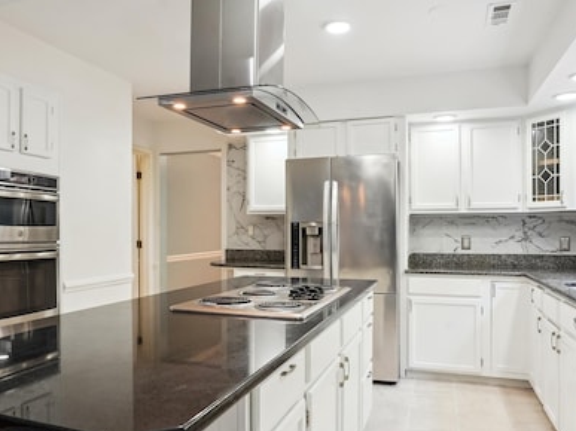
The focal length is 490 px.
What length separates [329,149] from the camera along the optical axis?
14.1 feet

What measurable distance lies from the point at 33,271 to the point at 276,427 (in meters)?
2.33

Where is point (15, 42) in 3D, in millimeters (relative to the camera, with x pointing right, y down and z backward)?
(-1706, -1082, -3025)

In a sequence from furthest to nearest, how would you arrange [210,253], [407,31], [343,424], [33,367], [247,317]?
[210,253] → [407,31] → [343,424] → [247,317] → [33,367]

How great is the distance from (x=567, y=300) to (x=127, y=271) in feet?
10.2

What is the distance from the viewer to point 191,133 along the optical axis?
5.34m

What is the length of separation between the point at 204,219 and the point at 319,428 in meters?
5.31

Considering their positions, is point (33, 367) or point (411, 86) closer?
point (33, 367)

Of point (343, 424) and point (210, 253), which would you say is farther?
point (210, 253)

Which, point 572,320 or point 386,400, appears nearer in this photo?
point 572,320

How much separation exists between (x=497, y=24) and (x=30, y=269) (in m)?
3.28

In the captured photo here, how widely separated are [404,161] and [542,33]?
1.32m

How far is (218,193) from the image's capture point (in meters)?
7.04

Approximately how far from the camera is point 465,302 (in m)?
4.01

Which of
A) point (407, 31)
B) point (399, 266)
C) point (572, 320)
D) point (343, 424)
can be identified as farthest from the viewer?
point (399, 266)

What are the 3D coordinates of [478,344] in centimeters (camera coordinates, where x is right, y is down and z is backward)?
(151, 103, -398)

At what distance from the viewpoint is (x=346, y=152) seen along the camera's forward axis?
427 centimetres

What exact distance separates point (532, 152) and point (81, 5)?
3.51m

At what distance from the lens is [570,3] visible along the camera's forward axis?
8.85 feet

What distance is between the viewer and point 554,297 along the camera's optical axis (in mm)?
2980

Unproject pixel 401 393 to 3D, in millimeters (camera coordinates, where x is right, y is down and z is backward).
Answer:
(858, 1363, -3773)

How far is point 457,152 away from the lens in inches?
170

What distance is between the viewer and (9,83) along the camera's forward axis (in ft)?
9.59
